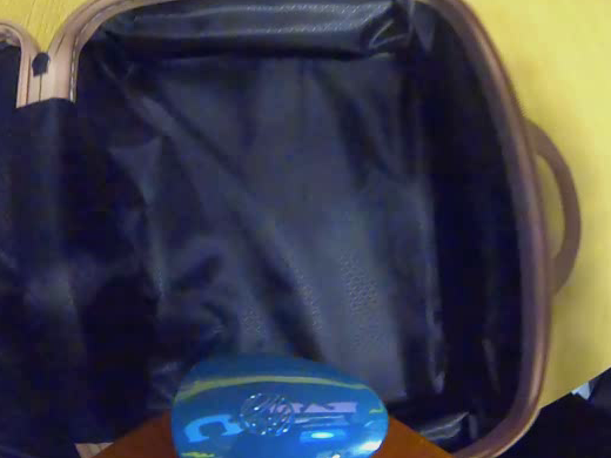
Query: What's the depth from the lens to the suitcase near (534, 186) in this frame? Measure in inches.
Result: 6.4 inches
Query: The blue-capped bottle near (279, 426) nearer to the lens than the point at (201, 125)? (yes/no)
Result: Yes
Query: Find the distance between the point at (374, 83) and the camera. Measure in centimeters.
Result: 21.6 centimeters
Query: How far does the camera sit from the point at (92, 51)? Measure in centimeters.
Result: 15.8 centimeters
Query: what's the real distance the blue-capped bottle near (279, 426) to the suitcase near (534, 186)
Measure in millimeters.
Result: 165 millimeters
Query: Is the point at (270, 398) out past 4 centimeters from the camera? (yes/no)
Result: Yes
